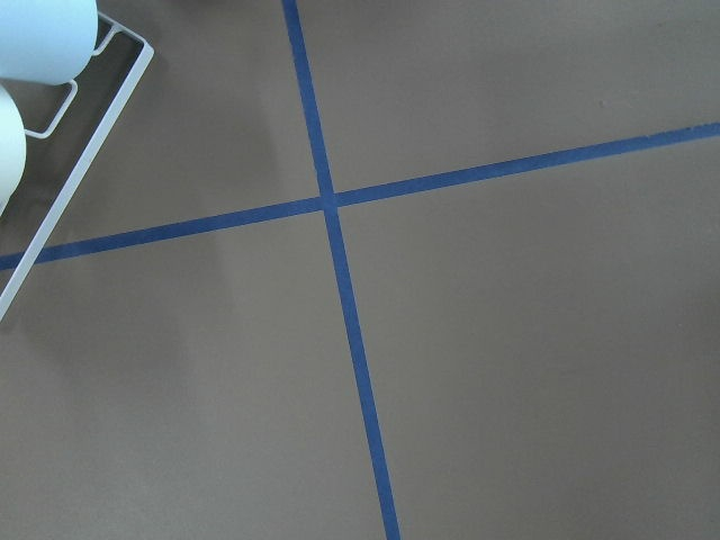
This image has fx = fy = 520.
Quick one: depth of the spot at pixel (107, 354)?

362 mm.

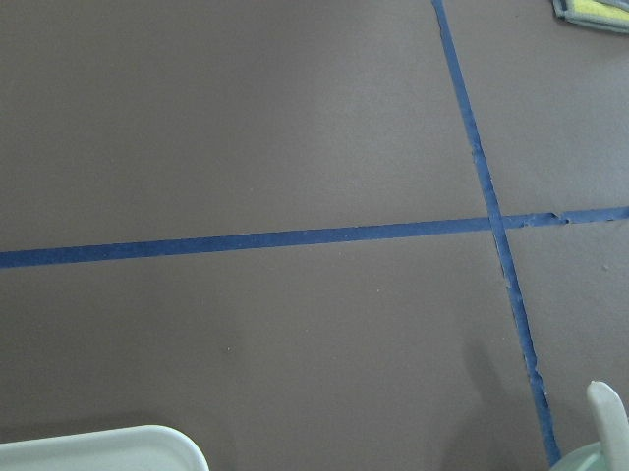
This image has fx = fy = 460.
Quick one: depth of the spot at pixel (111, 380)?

258 mm.

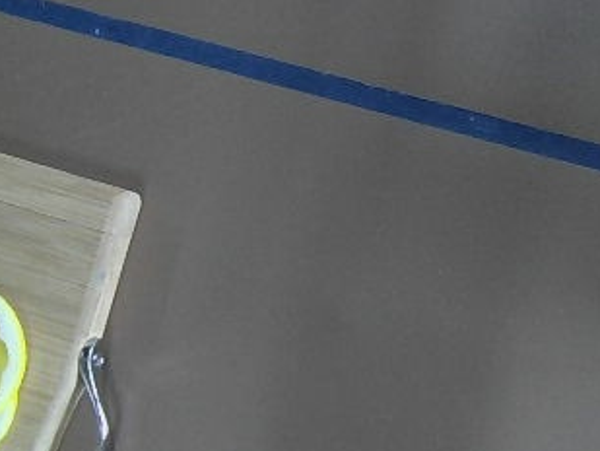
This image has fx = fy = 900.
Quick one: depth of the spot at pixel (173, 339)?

379 mm.

